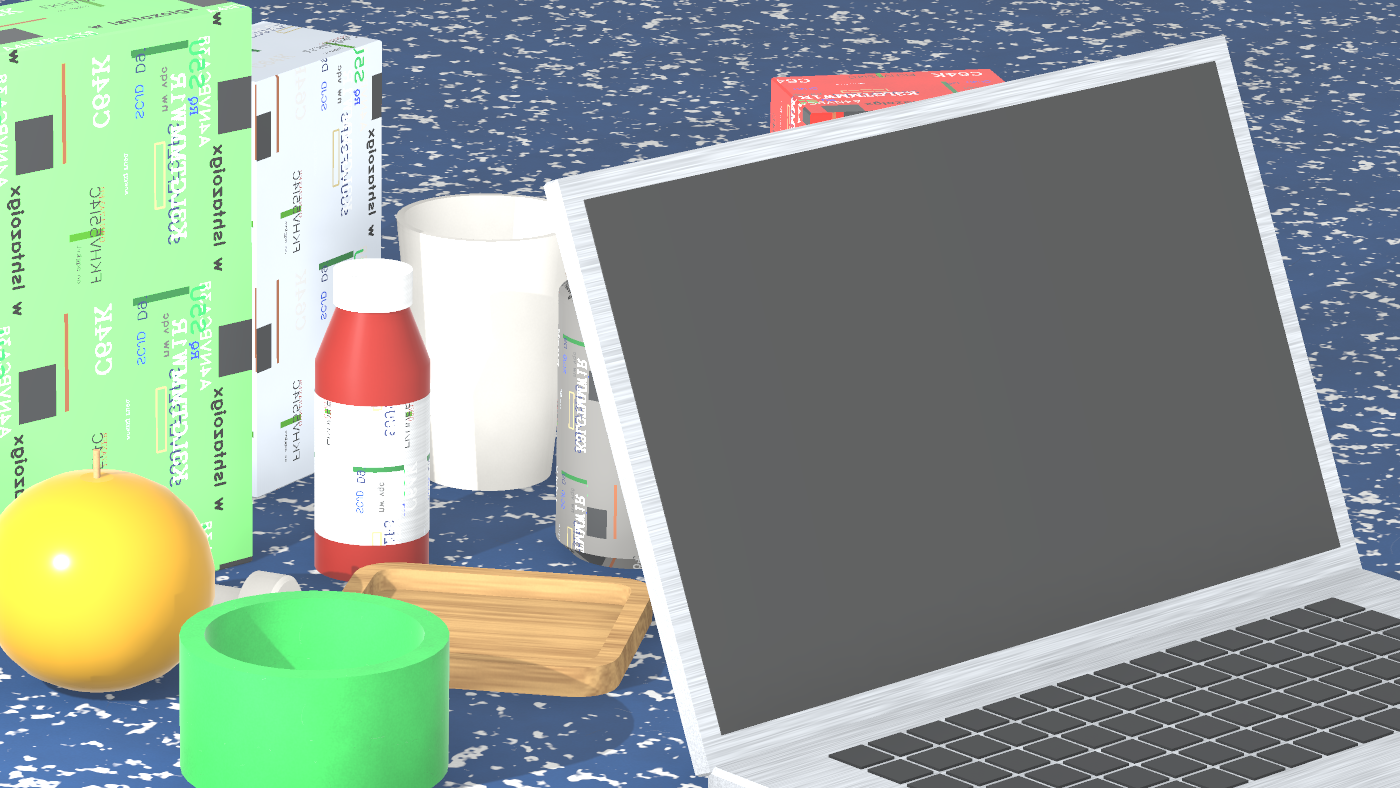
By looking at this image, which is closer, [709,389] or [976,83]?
[709,389]

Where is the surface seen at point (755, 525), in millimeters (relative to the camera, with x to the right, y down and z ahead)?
(19, 46, 2129)

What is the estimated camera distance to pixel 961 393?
2.203 metres

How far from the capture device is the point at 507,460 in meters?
2.427

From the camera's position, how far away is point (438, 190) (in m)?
2.873

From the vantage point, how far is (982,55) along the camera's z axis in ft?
10.344

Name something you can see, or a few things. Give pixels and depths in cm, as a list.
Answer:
- bottle (371,424): 229.9 cm
- laptop (985,447): 220.6 cm

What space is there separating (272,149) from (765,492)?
33.8 centimetres

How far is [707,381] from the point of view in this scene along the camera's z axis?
6.974ft

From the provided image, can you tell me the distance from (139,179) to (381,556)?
0.175 metres

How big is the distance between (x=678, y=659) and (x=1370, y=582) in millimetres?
331

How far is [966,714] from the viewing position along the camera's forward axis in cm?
215.1

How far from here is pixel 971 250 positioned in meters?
2.218

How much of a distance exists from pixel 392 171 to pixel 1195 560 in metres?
0.739

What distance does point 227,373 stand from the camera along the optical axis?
2.308 meters

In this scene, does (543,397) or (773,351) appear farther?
(543,397)

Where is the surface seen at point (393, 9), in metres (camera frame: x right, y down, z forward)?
(-0.161, -0.202, 3.226)

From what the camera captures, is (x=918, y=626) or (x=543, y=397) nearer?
(x=918, y=626)
